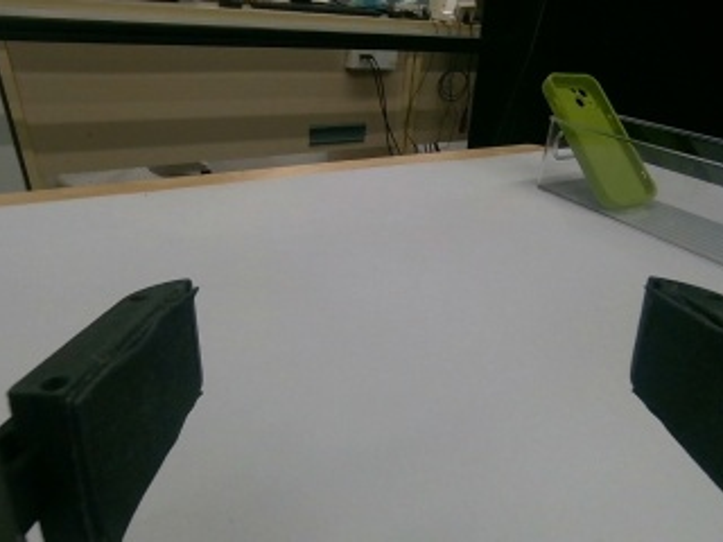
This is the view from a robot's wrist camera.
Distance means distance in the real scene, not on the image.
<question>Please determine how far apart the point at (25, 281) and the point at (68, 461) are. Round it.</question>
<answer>0.28 m</answer>
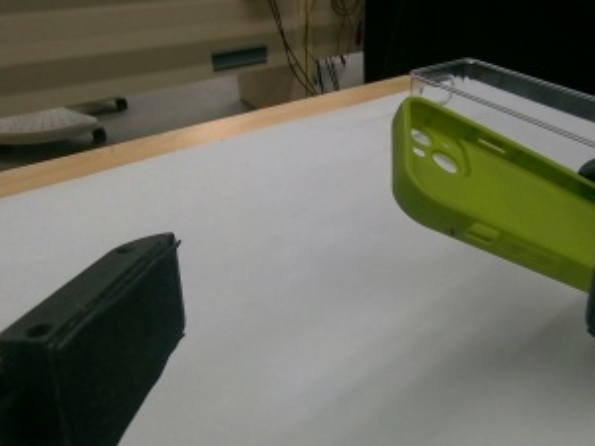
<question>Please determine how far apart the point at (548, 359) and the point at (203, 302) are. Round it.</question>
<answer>0.21 m</answer>
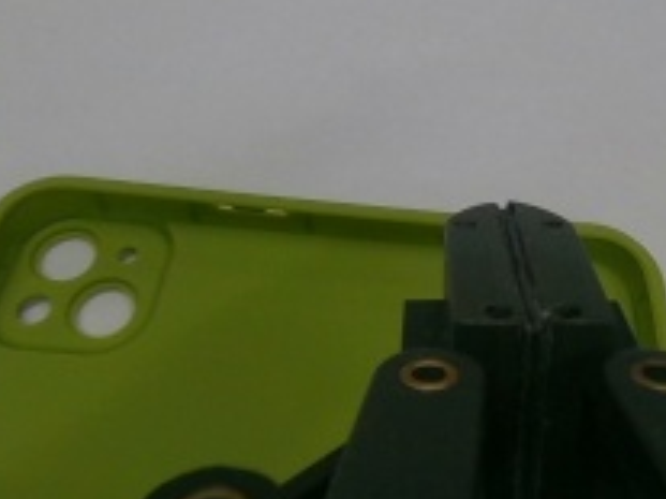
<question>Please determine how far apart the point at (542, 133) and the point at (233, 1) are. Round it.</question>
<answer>0.11 m</answer>
